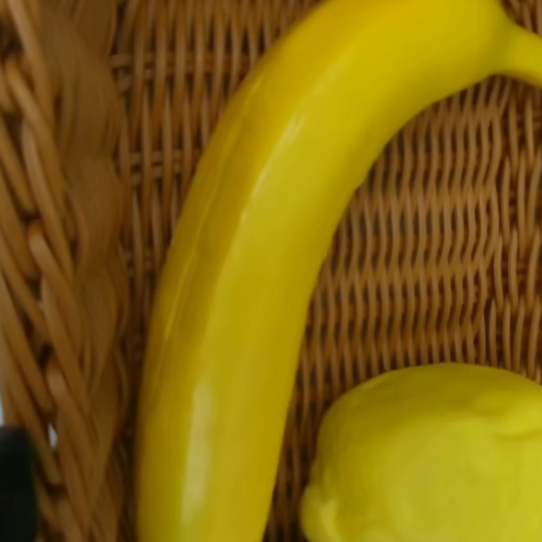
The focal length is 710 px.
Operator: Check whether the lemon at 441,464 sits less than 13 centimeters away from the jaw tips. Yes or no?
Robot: yes
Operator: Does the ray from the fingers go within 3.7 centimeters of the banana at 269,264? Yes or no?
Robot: yes
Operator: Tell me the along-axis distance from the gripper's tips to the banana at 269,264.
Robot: around 5.0 centimeters
